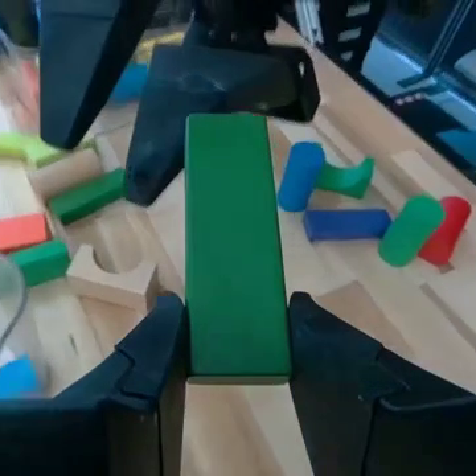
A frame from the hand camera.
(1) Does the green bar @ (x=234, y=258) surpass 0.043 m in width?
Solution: no
